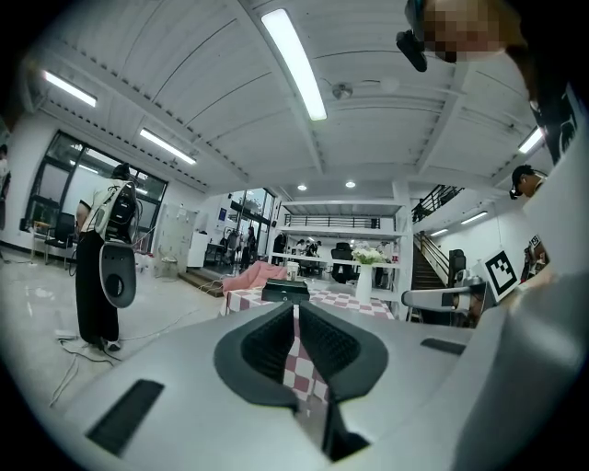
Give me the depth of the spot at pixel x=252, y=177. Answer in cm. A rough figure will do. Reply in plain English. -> The estimated depth of the spot at pixel x=252, y=177 from the camera is 345 centimeters.
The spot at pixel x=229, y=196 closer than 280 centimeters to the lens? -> No.
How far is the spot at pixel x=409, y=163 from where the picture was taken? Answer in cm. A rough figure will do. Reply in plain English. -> The depth of the spot at pixel x=409, y=163 is 206 centimeters.
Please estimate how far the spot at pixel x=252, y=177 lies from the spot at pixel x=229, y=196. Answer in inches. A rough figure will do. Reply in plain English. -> The distance from the spot at pixel x=252, y=177 to the spot at pixel x=229, y=196 is 91 inches.
